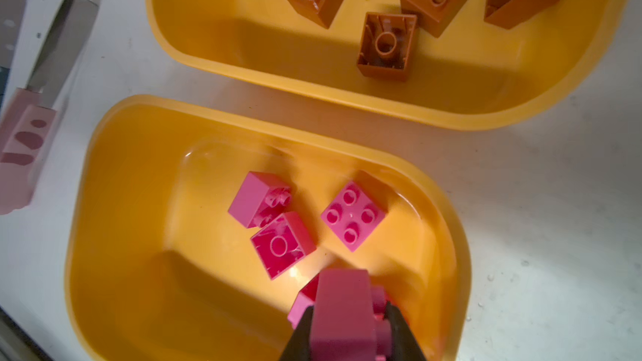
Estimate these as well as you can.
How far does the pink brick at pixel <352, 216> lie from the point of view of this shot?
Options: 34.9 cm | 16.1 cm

16.1 cm

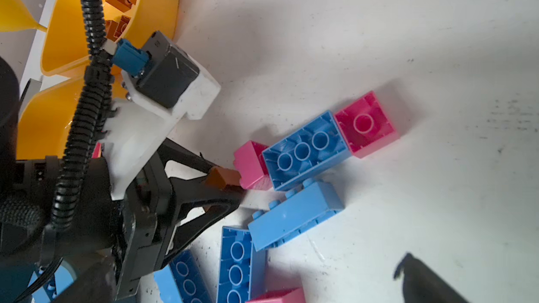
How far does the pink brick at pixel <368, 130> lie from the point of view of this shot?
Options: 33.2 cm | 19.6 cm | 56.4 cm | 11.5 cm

19.6 cm

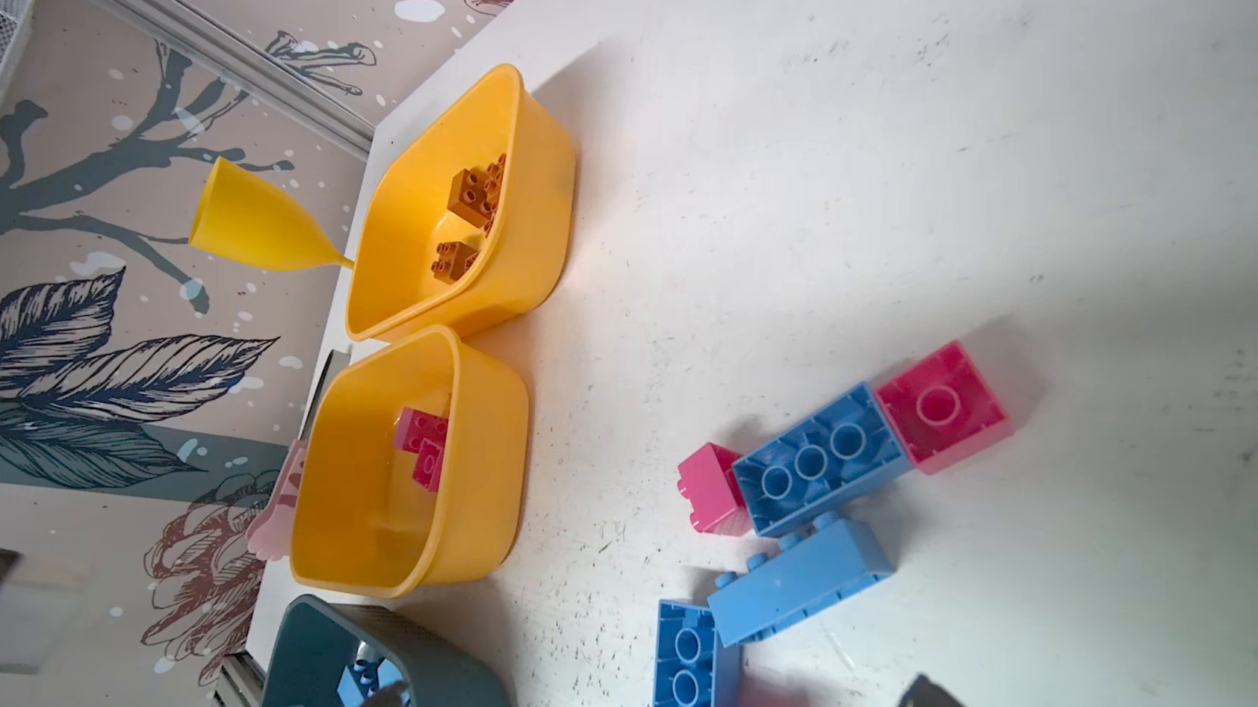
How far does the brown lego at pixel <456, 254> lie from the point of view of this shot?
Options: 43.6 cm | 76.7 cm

43.6 cm

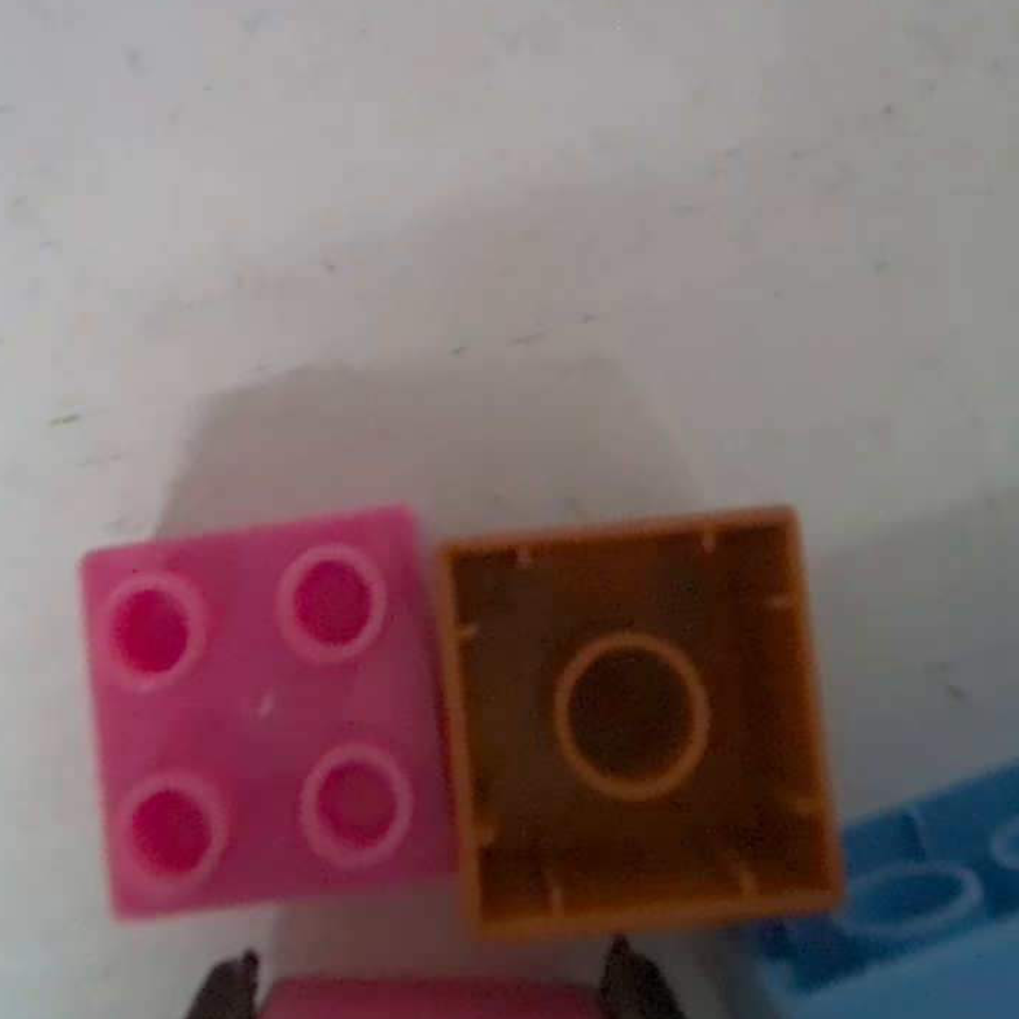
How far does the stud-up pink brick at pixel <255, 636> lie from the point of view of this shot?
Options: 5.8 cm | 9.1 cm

9.1 cm

